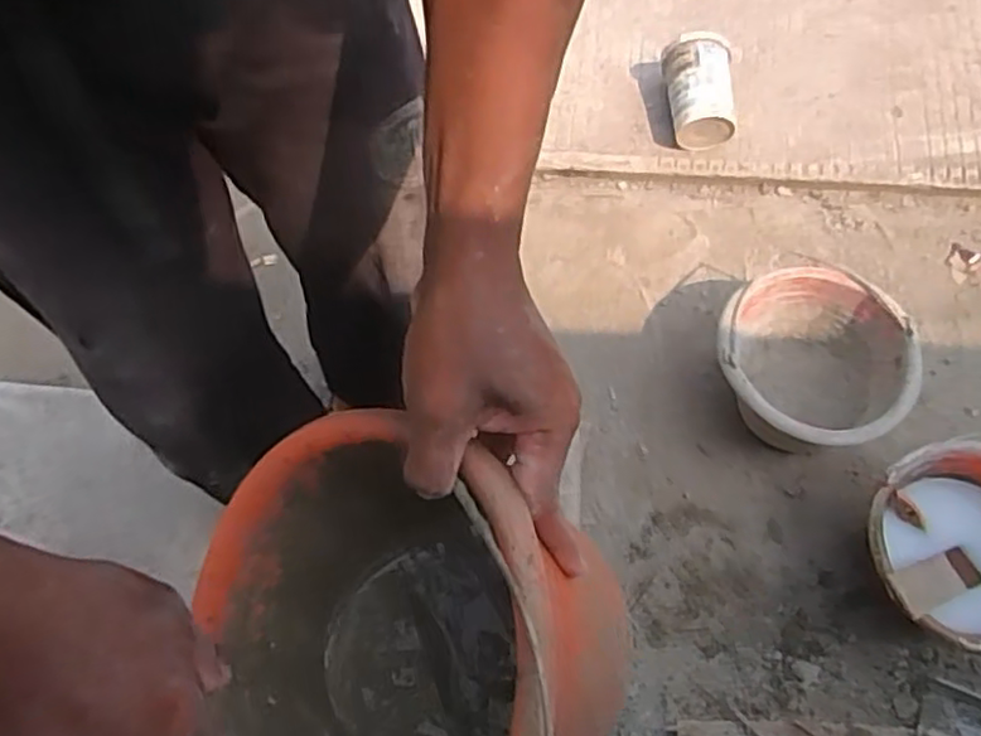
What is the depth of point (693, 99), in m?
1.229
